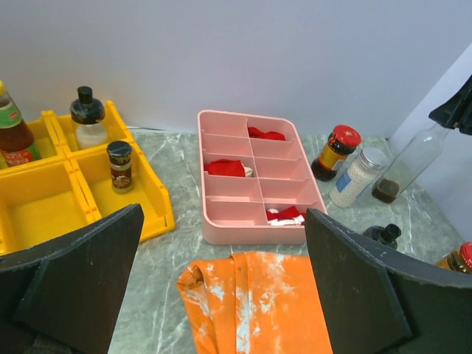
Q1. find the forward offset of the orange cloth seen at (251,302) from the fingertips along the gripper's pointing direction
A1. Measured along the approach axis, the fingertips are short of the orange cloth seen at (251,302) by 58 mm.

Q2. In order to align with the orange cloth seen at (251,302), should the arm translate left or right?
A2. To center on the orange cloth seen at (251,302), the arm must translate right.

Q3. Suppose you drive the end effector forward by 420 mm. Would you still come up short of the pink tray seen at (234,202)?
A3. no

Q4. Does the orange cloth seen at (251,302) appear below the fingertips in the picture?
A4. Yes.

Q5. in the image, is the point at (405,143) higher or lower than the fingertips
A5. In the image, the point at (405,143) appears higher than the fingertips.

